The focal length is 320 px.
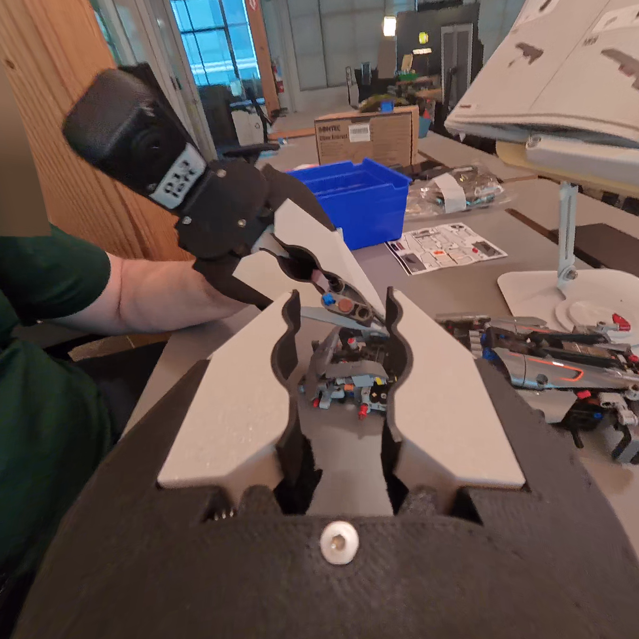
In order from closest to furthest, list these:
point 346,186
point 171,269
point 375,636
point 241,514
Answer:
1. point 375,636
2. point 241,514
3. point 171,269
4. point 346,186

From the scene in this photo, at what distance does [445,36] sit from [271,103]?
3.72 metres

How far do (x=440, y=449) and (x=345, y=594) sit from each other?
33 millimetres

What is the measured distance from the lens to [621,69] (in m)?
0.23

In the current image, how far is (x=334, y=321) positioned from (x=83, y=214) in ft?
2.22

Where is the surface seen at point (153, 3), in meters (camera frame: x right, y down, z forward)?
(-2.198, -4.238, 4.522)

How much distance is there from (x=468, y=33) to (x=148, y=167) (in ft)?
5.60

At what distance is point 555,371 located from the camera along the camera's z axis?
223 mm

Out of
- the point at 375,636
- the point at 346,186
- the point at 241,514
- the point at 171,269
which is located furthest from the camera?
the point at 346,186

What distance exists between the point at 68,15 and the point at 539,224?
2.769 feet

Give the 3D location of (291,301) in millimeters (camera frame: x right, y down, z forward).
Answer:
(-10, -7, 122)

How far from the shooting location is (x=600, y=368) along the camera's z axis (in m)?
0.22

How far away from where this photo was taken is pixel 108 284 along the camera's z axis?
16.25 inches

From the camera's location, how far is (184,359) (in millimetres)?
389

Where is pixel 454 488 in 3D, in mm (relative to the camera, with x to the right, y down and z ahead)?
(27, 33, 61)

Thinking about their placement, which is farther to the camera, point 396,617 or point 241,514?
point 241,514

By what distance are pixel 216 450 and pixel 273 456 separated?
0.01 metres

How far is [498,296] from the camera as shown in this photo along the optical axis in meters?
0.40

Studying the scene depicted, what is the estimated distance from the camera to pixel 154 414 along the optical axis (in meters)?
0.08

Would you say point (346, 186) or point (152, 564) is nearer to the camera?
point (152, 564)

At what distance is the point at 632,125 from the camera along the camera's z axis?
0.717 feet

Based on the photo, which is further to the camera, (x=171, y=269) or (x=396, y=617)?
(x=171, y=269)

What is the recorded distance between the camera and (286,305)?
4.69 inches
